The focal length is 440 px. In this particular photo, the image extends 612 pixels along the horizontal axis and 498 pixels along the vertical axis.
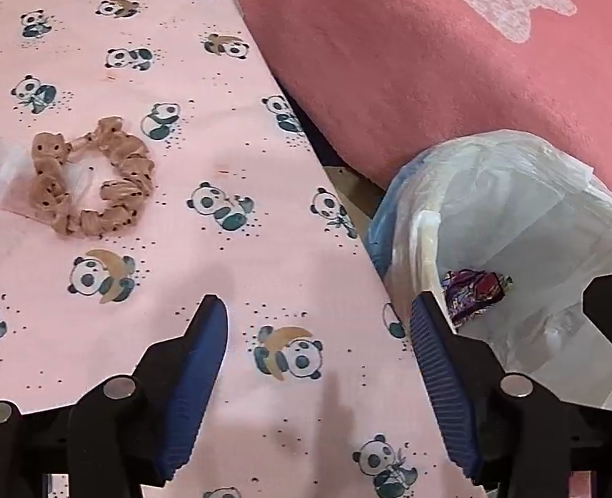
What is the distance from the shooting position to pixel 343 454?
0.202 metres

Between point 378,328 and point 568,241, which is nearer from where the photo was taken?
point 378,328

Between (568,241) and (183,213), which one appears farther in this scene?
(568,241)

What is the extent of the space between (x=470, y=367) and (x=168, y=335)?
0.158 m

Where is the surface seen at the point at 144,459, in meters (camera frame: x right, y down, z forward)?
(-0.028, 0.038, 0.068)

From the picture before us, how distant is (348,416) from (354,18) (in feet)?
1.289

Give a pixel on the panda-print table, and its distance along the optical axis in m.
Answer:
(43,66), 0.251 m

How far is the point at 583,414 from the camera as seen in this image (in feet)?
0.235

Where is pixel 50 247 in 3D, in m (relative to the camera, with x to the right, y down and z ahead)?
(-0.135, 0.003, 0.206)

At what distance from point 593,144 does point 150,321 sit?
382 millimetres

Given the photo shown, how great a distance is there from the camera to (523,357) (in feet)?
1.380

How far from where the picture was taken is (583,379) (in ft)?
1.080

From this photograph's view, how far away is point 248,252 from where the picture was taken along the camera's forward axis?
23.8cm

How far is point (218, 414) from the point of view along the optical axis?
0.197 metres

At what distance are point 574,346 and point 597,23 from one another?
470 millimetres

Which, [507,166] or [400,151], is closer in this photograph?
[507,166]

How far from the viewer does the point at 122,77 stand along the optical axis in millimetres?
267

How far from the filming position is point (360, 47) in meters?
0.439
